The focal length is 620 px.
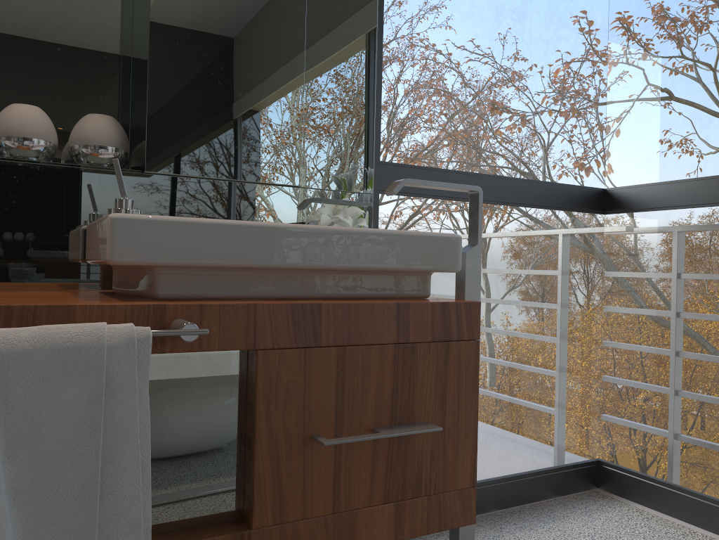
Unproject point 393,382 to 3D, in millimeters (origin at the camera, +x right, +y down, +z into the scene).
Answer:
(68, 237, 1243)

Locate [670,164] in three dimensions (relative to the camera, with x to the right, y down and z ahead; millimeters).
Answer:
(2188, -700, 4384)

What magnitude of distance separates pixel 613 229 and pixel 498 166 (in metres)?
7.05

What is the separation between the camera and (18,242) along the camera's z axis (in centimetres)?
133

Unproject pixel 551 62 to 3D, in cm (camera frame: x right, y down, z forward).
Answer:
(143, -149, 463)

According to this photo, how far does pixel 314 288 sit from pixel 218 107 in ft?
1.83

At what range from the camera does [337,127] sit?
1699 millimetres

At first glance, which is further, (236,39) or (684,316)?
(684,316)

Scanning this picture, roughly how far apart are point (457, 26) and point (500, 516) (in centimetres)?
348

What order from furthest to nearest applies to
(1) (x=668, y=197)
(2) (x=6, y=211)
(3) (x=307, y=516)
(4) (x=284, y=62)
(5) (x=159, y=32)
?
(1) (x=668, y=197) → (4) (x=284, y=62) → (5) (x=159, y=32) → (2) (x=6, y=211) → (3) (x=307, y=516)

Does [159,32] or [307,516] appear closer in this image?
[307,516]

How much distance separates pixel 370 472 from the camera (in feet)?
3.99

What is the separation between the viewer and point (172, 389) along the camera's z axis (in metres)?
1.08

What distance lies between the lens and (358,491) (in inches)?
47.4

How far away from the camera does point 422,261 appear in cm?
135

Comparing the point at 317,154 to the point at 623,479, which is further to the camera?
the point at 623,479

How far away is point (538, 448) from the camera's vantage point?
6.77m

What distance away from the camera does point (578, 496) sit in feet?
7.08

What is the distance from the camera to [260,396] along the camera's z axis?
1.11 meters

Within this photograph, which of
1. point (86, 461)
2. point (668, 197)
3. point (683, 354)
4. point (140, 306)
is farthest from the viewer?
point (683, 354)

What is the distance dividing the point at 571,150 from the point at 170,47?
151 inches

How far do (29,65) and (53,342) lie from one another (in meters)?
0.97

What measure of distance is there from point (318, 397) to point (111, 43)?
1098 millimetres
